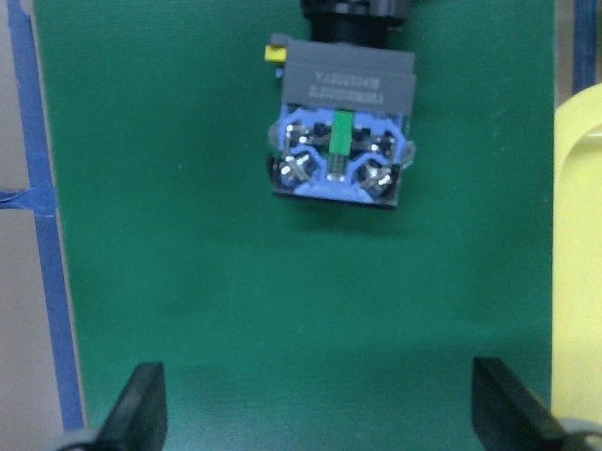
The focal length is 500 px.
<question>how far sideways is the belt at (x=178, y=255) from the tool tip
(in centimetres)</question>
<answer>4.3 cm to the left</answer>
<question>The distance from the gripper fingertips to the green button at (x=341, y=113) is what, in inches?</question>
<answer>3.4 in</answer>
